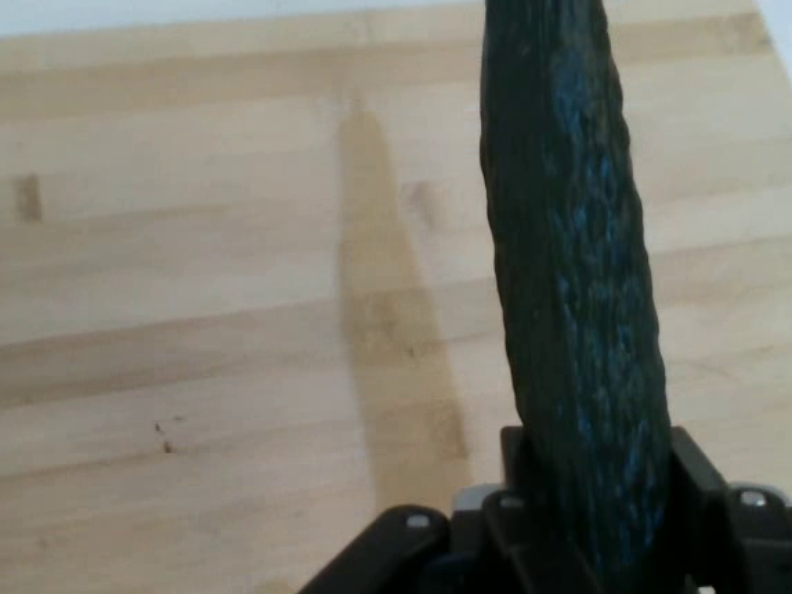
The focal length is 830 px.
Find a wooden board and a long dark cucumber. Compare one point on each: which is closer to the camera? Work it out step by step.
Wooden board: at (253, 346), depth ~ 31.2 cm
Long dark cucumber: at (572, 270), depth ~ 15.1 cm
Compare the depths: 15.1 < 31.2
Closer: long dark cucumber
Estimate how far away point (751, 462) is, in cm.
32.2
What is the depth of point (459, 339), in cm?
32.3
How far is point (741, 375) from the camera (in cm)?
33.4
